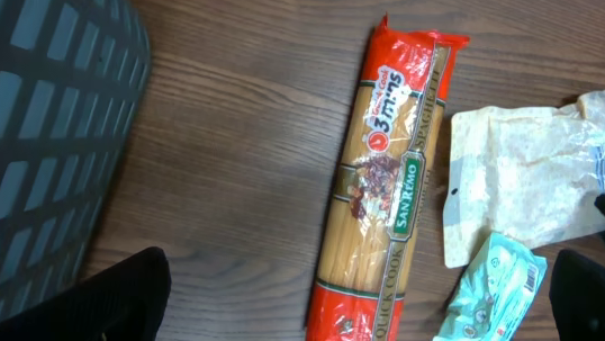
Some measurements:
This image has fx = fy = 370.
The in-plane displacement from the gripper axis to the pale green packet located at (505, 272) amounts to 6 inches right and 8 inches down.
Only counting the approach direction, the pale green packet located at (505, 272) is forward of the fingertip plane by 7 inches.
